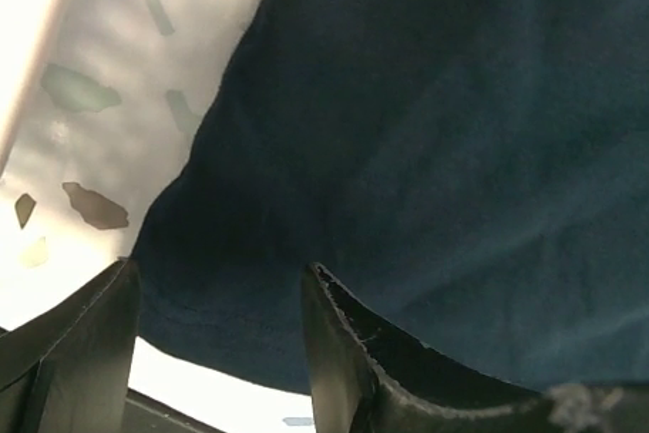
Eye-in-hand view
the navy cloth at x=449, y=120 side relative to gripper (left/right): Right.
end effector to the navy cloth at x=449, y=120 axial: 2 cm.
